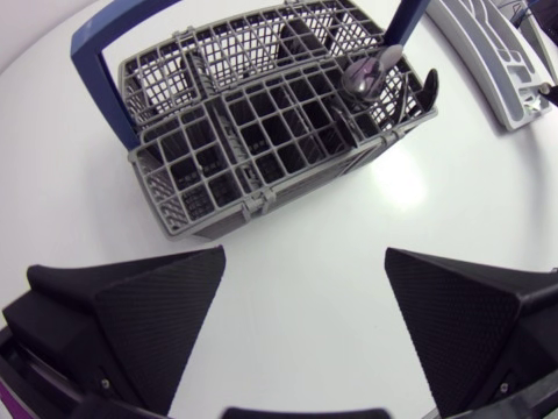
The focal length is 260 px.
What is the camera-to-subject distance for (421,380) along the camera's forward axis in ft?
0.825

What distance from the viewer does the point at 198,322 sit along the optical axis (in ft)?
0.299

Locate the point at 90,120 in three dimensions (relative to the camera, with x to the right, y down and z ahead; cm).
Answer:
(-25.3, -10.9, 26.8)

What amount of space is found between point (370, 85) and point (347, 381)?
29.5 cm

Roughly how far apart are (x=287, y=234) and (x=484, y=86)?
42.2cm

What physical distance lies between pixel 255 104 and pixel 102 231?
22.5cm

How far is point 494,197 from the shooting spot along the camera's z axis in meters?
0.300

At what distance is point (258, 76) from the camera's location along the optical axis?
0.161 metres

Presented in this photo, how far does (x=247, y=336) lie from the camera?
248mm

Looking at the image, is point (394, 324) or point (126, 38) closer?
point (394, 324)

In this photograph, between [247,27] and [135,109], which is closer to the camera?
[135,109]

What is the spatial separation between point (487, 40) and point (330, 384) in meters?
0.623

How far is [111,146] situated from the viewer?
26.6 centimetres

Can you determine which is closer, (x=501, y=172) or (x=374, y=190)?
(x=374, y=190)

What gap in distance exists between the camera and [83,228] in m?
0.248

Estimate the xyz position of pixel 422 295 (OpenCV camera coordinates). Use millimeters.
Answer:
(49, 31, 78)

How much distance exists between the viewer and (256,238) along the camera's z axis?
265 mm
